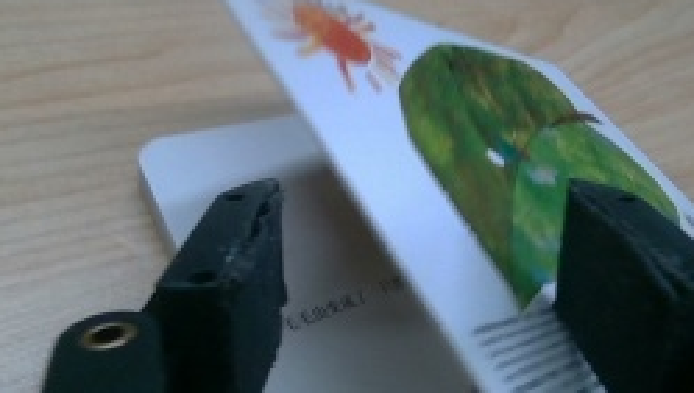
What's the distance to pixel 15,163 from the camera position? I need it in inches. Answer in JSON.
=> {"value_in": 6.7}
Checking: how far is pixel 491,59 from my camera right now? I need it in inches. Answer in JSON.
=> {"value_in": 7.6}
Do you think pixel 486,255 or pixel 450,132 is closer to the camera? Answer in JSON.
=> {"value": "pixel 486,255"}
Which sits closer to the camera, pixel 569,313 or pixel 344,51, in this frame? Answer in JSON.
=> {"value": "pixel 569,313"}
